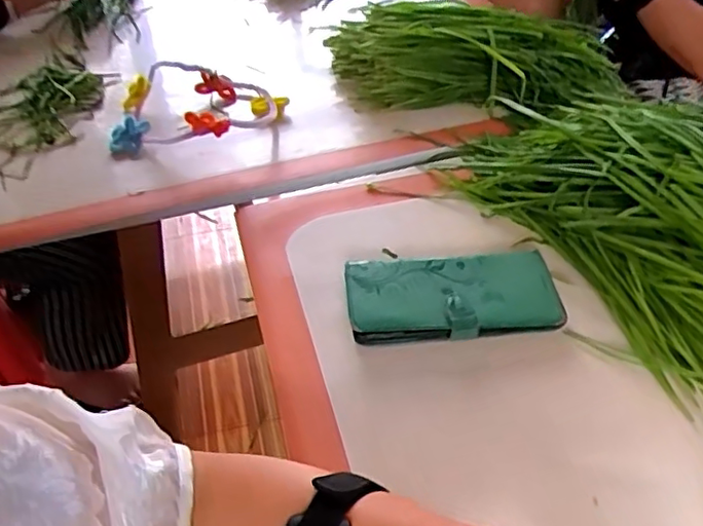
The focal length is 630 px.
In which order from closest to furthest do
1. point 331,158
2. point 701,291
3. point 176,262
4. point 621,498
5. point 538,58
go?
point 621,498, point 701,291, point 331,158, point 538,58, point 176,262

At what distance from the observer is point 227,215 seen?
1.589 meters

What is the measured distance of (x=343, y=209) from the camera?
0.582m

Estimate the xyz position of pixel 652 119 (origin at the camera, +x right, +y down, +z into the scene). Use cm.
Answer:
(26.1, -12.4, 55.0)

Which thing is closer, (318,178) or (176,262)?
(318,178)

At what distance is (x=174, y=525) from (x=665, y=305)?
0.375 meters

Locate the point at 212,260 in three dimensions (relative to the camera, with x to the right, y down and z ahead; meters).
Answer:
(-0.343, -0.006, 1.565)

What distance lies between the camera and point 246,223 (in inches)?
22.27

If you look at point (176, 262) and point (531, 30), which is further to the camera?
point (176, 262)

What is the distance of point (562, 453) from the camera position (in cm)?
40.8

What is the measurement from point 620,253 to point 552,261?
0.059 m

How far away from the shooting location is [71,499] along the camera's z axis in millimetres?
291

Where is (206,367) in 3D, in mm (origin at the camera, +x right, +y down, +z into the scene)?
(-303, 217, 1323)

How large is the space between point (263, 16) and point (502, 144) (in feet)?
1.563

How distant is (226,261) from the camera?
5.072 ft

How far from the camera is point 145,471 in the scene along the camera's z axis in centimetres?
30.9

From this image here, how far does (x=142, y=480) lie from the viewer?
30.5 centimetres

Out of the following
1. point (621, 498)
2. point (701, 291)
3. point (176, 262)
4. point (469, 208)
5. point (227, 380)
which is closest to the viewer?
point (621, 498)

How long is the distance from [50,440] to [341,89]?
55.4 centimetres

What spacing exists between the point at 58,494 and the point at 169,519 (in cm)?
6.0

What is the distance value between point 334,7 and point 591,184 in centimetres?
50.4

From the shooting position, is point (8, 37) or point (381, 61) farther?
point (8, 37)

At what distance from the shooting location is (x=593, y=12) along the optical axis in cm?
106.3
